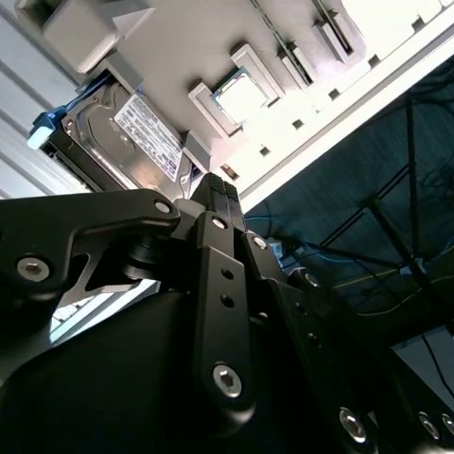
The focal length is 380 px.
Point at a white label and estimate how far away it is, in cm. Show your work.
Location: (150, 135)
Endpoints: (125, 104), (179, 162)
Apparent size = √((179 - 125)² + (162 - 104)²) = 79 px
True size ≈ 6.1 cm
Distance = focal length · true size / apparent size = 380 · 6.1 / 79 = 29.3 cm
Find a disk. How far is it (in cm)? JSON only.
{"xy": [115, 146], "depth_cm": 23.5}
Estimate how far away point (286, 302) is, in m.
0.092
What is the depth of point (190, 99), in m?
0.336
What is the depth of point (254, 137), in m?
0.354
